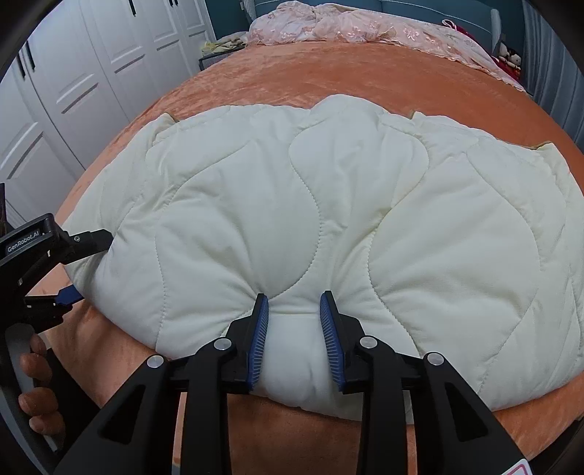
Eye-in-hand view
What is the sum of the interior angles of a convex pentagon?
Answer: The interior angles of a convex pentagon sum to 540 degrees.
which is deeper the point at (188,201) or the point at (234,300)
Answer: point at (188,201)
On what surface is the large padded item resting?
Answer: An orange-brown bed
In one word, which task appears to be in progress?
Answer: Folding
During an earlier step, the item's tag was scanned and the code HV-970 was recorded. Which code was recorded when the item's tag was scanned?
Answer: HV-970
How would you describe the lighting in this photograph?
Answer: The scene is evenly and brightly lit, with soft shadows along the folds.
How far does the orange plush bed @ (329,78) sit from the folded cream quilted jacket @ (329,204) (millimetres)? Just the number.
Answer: 421
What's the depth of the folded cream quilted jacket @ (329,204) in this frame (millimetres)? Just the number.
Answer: 131
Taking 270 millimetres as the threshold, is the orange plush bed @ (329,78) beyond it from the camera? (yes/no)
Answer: Yes.
